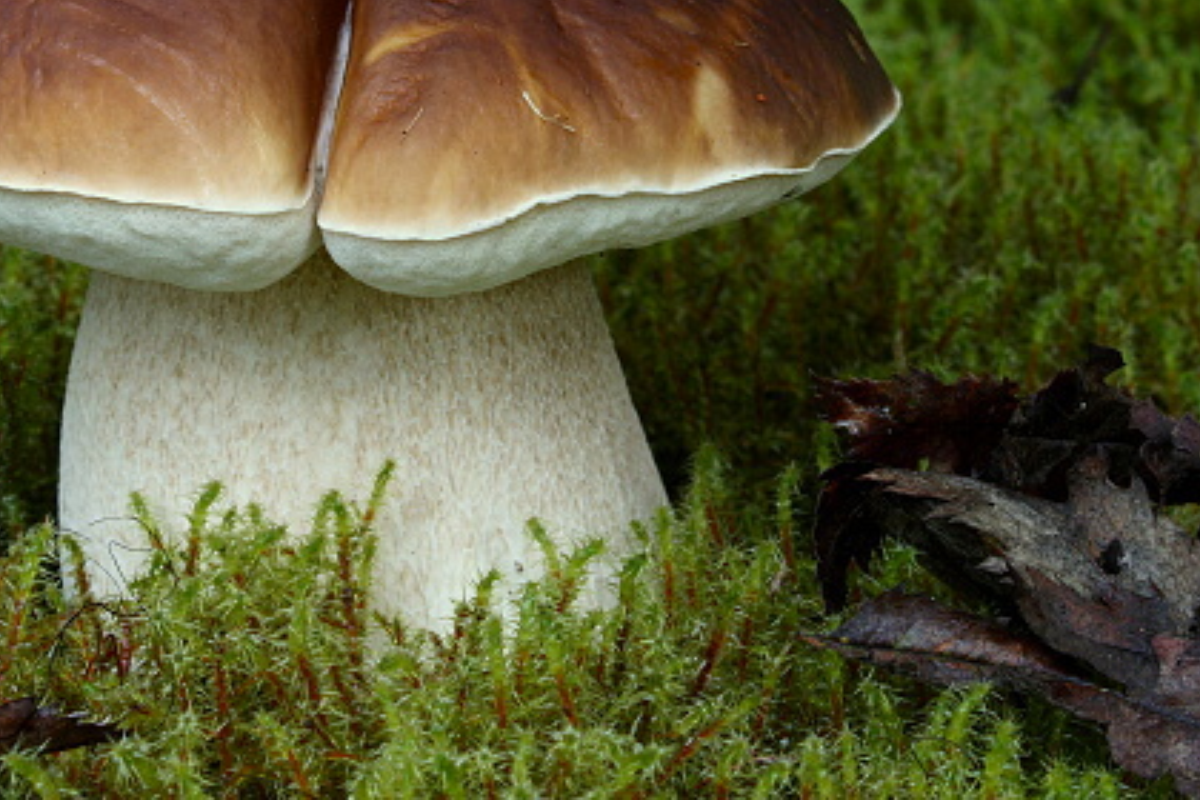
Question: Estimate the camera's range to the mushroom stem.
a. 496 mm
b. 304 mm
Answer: b

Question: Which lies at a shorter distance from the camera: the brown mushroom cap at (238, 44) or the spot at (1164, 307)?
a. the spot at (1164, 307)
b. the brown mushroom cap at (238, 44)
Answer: b

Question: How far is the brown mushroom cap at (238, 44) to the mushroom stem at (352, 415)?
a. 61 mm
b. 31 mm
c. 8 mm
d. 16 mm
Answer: a

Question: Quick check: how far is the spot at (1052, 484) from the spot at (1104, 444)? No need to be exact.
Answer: 8 mm

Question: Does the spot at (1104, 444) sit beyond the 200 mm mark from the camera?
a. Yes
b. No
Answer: a

